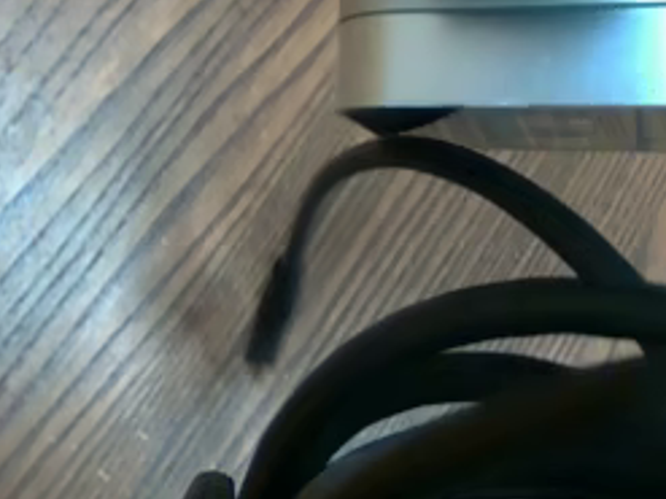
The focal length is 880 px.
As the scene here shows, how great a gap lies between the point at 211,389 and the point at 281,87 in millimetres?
85

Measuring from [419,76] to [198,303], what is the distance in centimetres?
15.4

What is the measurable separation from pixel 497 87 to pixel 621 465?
3.3 centimetres

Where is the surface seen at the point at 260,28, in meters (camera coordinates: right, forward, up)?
(-0.021, 0.243, 0.062)

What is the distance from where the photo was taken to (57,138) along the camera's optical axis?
8.60 inches

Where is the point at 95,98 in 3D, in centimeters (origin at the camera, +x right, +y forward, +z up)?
(-6.2, 22.3, 3.9)

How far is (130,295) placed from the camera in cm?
21.9

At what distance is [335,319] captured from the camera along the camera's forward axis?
9.40 inches

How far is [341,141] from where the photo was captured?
247mm

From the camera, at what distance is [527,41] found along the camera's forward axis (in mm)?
77

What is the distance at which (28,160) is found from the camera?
0.705ft

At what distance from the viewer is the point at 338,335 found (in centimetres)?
23.8

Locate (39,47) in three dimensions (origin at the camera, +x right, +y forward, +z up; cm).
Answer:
(-7.6, 22.0, 5.2)

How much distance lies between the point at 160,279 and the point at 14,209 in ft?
0.131

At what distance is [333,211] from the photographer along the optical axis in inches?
9.56

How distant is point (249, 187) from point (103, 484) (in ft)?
0.274

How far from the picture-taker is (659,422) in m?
0.063
